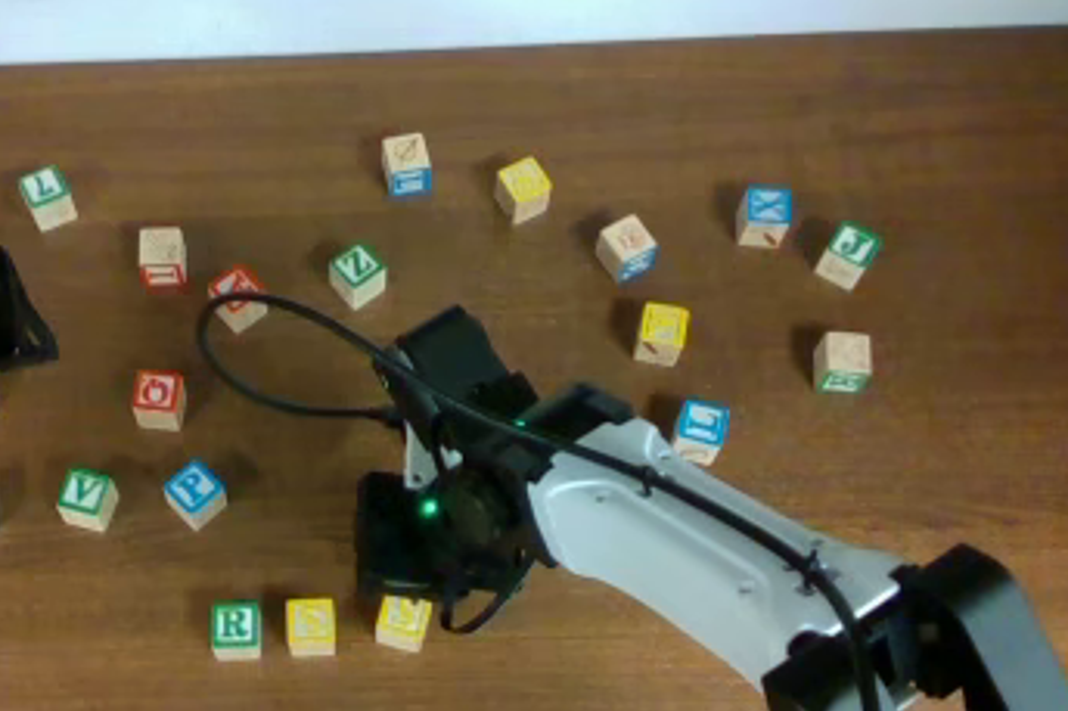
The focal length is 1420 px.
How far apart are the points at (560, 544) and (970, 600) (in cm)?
20.0
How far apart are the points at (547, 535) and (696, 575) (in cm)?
11.2
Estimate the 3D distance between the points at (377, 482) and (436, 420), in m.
0.091
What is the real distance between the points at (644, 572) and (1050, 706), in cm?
16.4
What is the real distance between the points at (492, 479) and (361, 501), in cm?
15.6
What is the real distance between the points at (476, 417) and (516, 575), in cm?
15.3
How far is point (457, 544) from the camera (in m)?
0.773
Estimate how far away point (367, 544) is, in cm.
80.3
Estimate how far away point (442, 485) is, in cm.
78.2
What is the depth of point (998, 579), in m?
0.483
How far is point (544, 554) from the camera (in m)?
0.662
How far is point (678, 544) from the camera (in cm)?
56.1
